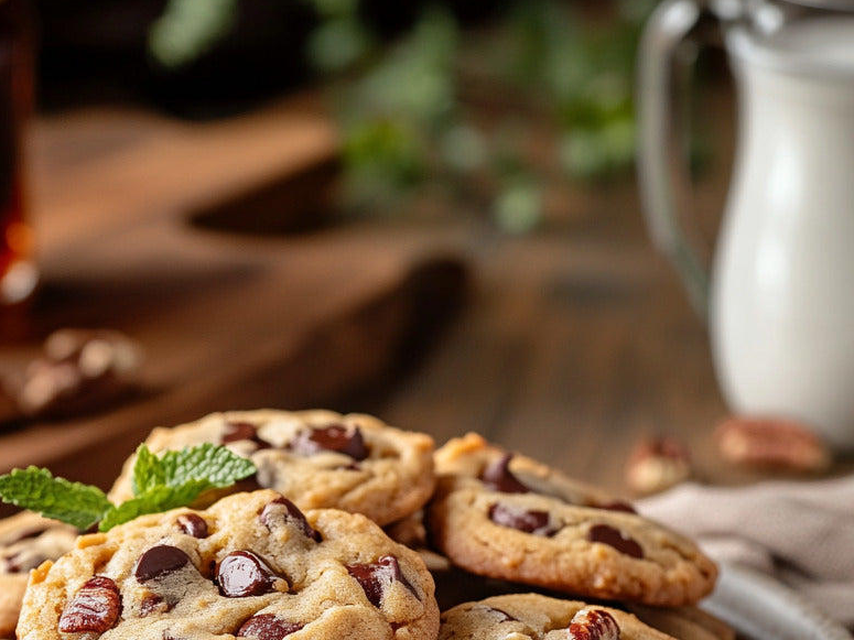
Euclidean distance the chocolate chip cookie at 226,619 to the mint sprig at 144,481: 4.9 centimeters
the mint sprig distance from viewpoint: 45.9 centimeters
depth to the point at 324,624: 41.1 centimeters
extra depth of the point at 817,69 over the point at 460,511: 14.5 centimeters
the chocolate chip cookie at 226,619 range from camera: 42.0 centimeters
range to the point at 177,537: 43.8 centimeters
